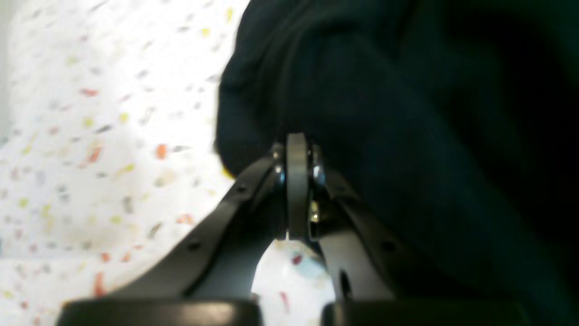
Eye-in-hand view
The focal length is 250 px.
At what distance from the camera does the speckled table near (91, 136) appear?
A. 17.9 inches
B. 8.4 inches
B
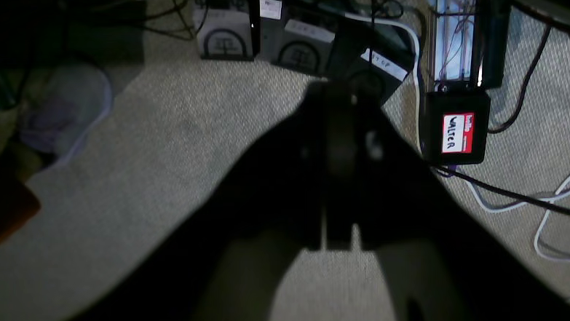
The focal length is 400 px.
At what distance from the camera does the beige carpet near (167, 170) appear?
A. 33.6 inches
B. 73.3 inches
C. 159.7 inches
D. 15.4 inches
A
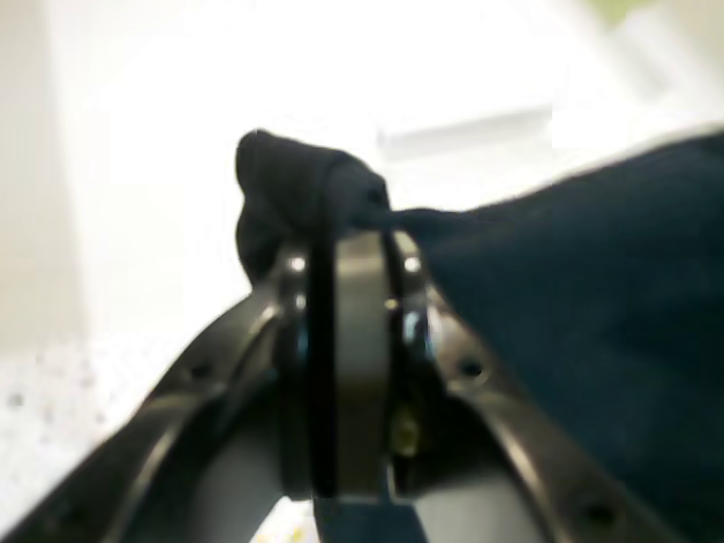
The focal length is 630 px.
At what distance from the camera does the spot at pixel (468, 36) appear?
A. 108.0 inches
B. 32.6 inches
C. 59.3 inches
B
